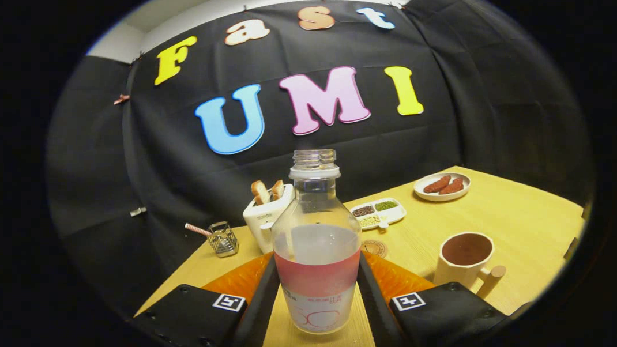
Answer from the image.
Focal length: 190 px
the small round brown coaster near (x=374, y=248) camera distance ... 37.9 cm
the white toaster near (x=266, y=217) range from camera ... 40.5 cm
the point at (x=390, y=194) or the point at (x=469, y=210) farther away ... the point at (x=390, y=194)
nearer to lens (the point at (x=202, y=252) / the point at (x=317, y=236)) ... the point at (x=317, y=236)
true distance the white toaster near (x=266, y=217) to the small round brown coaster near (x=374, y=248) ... 25.7 cm
